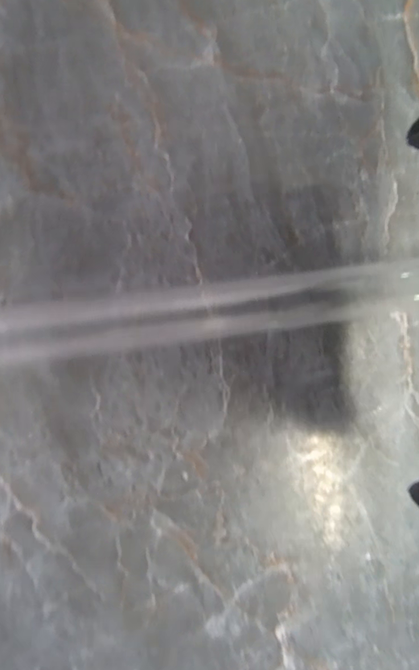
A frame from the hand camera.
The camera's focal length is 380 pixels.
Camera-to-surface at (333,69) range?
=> I'd estimate 0.109 meters.
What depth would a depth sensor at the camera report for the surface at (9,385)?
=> The camera is 0.095 meters from the surface at (9,385).
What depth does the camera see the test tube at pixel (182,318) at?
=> Close to 0.103 meters.
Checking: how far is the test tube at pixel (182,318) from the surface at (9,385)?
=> Best guess: 0.043 meters.
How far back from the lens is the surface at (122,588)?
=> Somewhere near 0.104 meters.
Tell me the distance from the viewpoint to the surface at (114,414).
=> It's about 0.101 meters away.
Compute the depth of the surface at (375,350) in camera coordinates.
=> Somewhere near 0.117 meters.
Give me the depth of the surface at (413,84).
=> The camera is 0.116 meters from the surface at (413,84).
